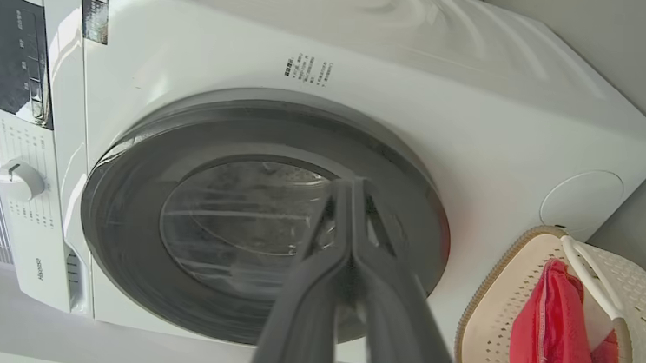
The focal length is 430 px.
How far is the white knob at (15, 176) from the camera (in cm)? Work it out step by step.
Physical span ≈ 5.2 cm
Edges: (3, 165), (34, 195)
Span in the image = √((34 − 3)² + (195 − 165)²) = 43 px
Depth = focal length × physical span ÷ span in the image = 430 × 5.2 ÷ 43 = 52.0 cm
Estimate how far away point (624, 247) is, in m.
0.59
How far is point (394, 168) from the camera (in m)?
0.47
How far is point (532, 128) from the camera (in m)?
0.49
